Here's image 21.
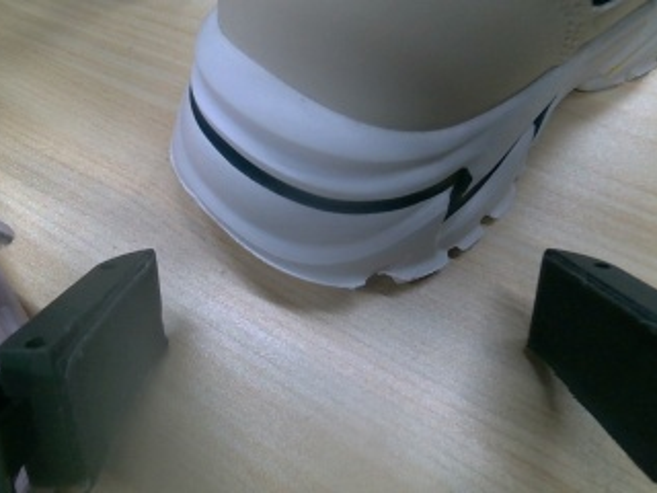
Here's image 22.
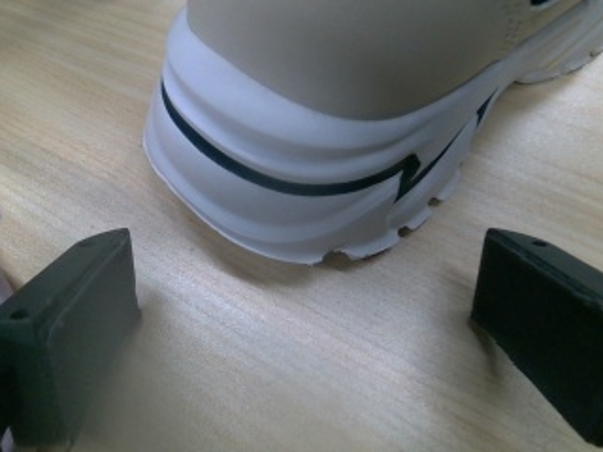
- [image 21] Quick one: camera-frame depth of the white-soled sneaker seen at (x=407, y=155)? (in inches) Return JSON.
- {"estimate_in": 3.1}
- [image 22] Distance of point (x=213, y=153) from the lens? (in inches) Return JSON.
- {"estimate_in": 3.3}
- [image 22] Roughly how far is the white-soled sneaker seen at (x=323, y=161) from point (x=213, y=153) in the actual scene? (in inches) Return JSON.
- {"estimate_in": 0.9}
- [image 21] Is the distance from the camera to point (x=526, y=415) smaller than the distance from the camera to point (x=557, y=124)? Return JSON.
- {"estimate": true}
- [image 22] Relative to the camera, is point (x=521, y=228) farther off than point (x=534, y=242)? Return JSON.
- {"estimate": true}
